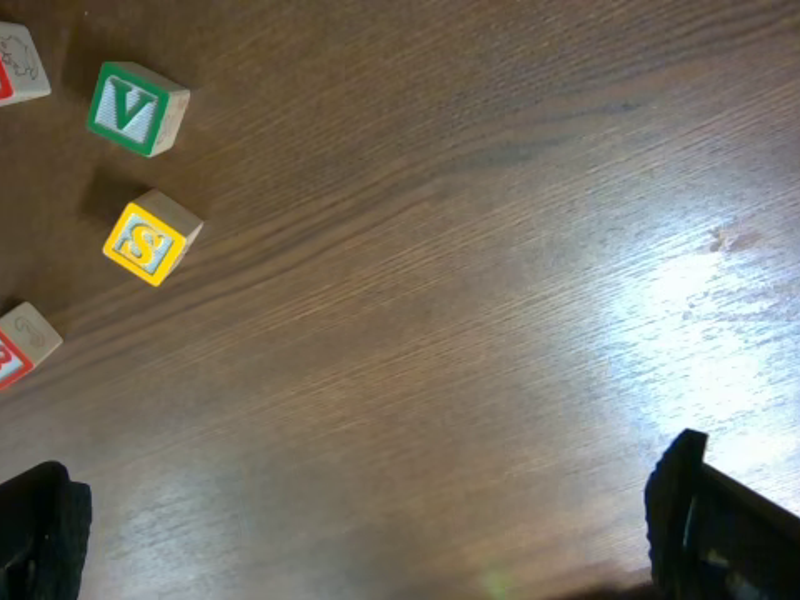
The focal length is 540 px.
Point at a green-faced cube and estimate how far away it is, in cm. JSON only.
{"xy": [139, 100], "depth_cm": 22.6}
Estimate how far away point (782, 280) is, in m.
0.28
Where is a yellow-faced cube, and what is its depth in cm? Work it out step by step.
Position in the image: (157, 227)
Endpoints: (129, 270), (174, 202)
Size in pixels = √((174 − 129)² + (270 − 202)²) = 82 px
True size ≈ 4.0 cm
Depth = focal length × true size ÷ size in pixels = 540 × 4.0 ÷ 82 = 26.3 cm
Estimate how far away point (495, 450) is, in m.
0.33
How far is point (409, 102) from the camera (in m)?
0.25
